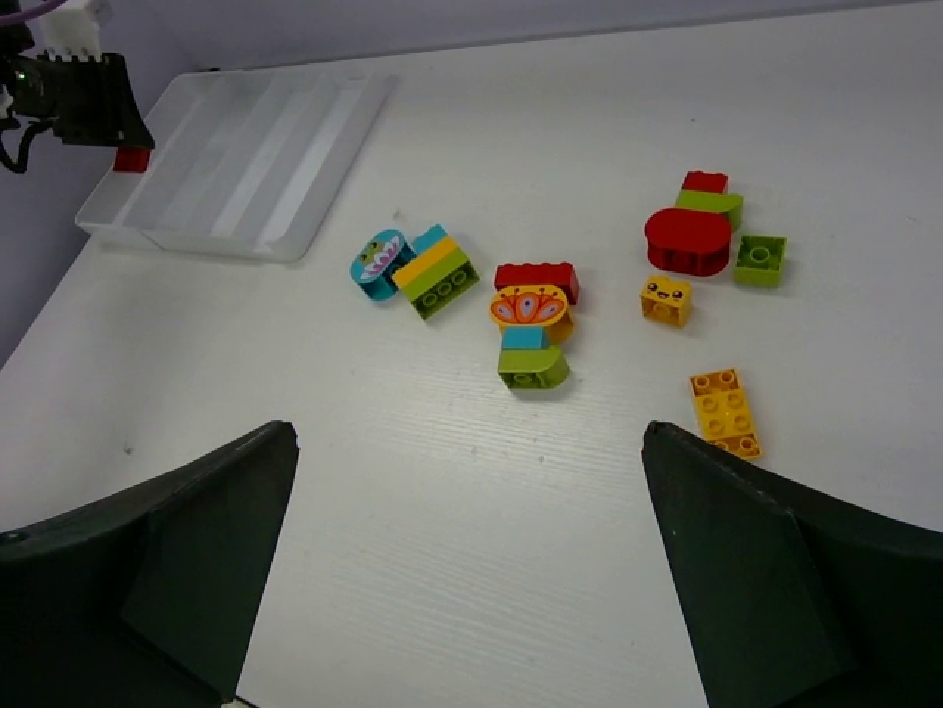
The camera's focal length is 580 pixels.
Operator: For the small yellow face cube located at (666, 298) to end up at the white tray located at (254, 155), does it shift right or left?
A) right
B) left
Robot: B) left
Operator: From the camera's viewpoint, does the white tray located at (254, 155) sit closer or farther than the small yellow face cube located at (666, 298)?
A) farther
B) closer
Robot: A) farther
Operator: The small yellow face cube located at (666, 298) doesn't move. Which direction in the frame, up or down, does the white tray located at (254, 155) have to travel to reach it?
A) down
B) up
Robot: A) down
Operator: Does the width of the small yellow face cube located at (666, 298) exceed 2 cm?
A) No
B) Yes
Robot: B) Yes
